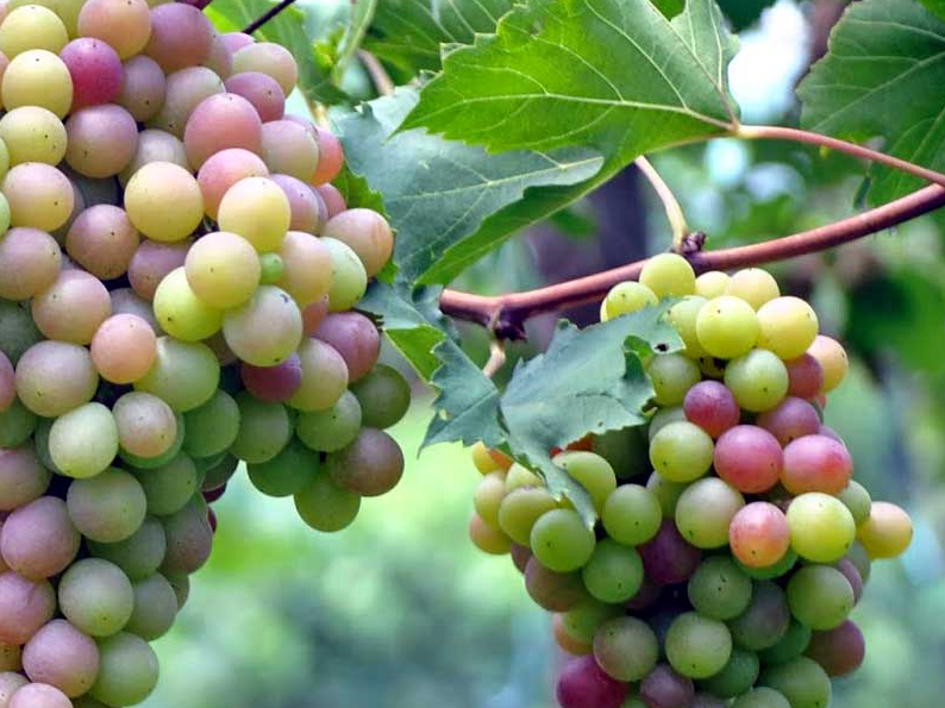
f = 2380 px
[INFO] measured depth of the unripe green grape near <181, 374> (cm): 55.0
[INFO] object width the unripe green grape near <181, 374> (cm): 1.9
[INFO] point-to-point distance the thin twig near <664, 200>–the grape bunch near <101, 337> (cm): 20.1
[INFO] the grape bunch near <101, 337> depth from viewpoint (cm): 54.8
